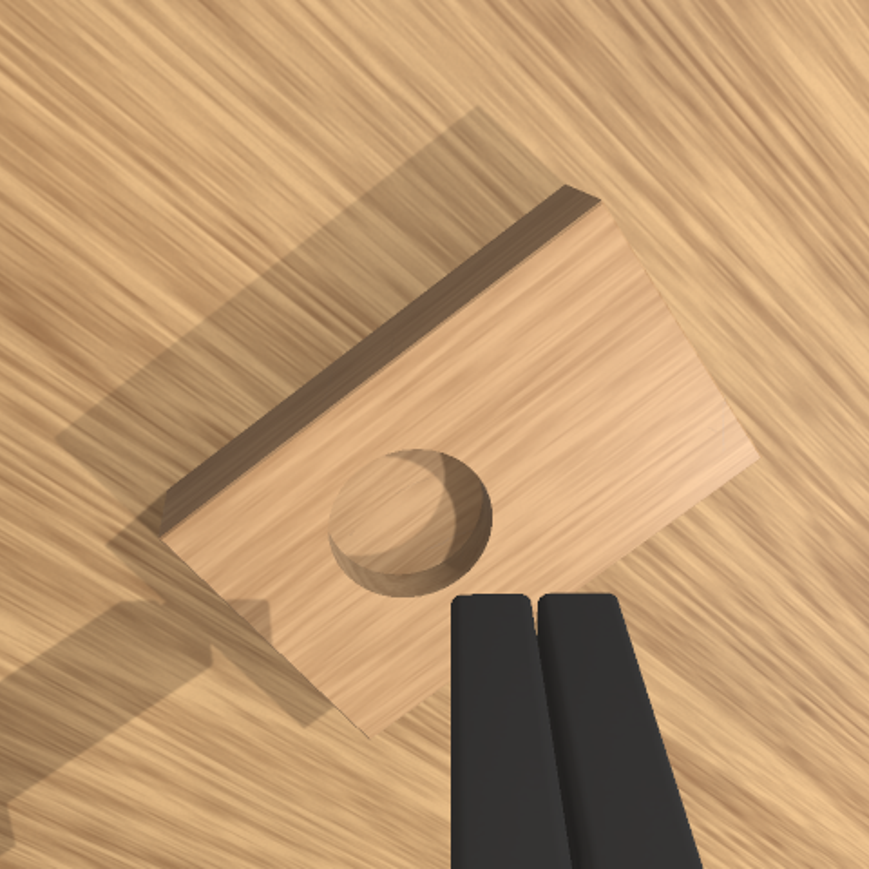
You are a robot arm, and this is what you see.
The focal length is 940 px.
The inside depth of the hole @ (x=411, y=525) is 0.010m.
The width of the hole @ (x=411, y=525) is 0.035m.
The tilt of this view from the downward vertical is 25°.
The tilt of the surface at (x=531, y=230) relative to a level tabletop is 90°.
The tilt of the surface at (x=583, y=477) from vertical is 90°.
